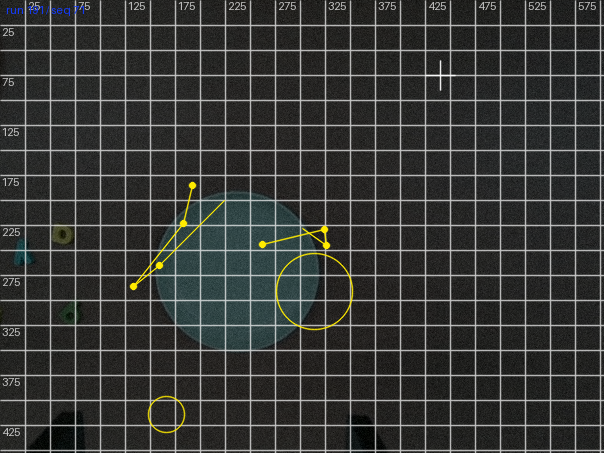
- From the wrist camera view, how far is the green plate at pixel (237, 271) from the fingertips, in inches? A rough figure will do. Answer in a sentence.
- The gap from the gripper tips to the green plate at pixel (237, 271) is around 16 inches.
